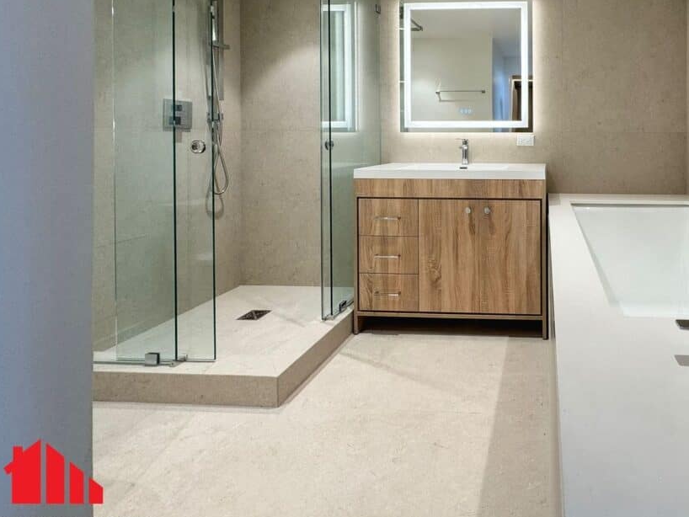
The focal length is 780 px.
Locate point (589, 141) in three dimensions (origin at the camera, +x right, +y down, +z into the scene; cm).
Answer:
(157, -75, 492)

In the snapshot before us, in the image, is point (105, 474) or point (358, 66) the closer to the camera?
point (105, 474)

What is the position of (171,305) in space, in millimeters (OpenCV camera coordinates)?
(-695, 187, 3161)

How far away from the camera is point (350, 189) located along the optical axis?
4408mm

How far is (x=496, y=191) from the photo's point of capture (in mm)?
4175

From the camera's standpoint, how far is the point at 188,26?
10.1ft

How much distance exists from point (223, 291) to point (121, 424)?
2.24 meters

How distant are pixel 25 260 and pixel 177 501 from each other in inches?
56.5

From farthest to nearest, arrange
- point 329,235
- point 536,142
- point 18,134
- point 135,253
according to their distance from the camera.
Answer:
point 536,142, point 329,235, point 135,253, point 18,134

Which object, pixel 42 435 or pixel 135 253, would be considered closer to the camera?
pixel 42 435

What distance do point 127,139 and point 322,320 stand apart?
1.52m

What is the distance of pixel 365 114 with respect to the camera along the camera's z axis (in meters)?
4.67

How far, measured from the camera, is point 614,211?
14.3ft

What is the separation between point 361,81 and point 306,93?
784 millimetres

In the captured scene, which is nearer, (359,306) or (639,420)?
(639,420)

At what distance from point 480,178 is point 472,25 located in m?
1.33

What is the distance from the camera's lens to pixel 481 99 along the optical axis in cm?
497

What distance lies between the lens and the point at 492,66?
4943 millimetres

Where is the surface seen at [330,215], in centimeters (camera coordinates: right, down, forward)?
(-7, -23, 413)

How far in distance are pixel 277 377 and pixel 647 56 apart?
3.27 metres

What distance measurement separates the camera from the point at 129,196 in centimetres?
306

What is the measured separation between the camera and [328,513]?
217 cm

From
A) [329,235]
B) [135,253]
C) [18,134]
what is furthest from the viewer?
[329,235]
